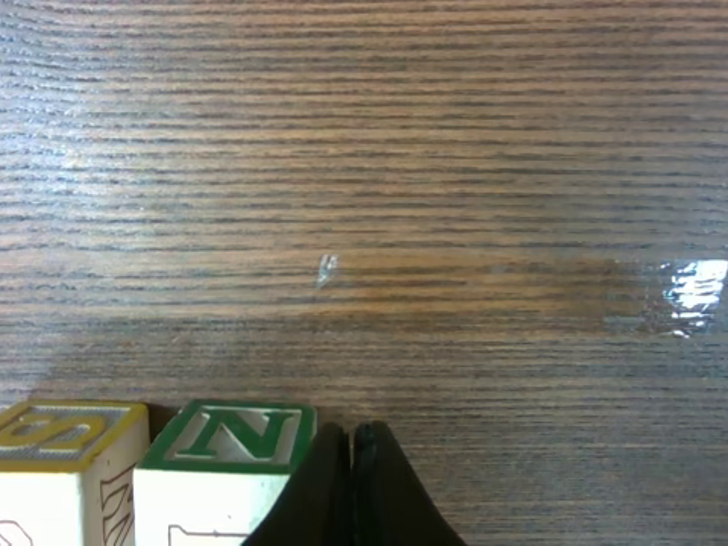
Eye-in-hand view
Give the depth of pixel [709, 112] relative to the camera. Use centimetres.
roughly 10.6 centimetres
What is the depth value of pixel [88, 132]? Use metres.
roughly 0.103 metres
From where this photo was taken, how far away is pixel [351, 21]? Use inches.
roughly 4.0 inches
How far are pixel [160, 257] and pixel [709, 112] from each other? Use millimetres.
roughly 123 millimetres
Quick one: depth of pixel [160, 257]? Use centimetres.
roughly 10.7 centimetres
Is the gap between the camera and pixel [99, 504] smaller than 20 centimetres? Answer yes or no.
yes
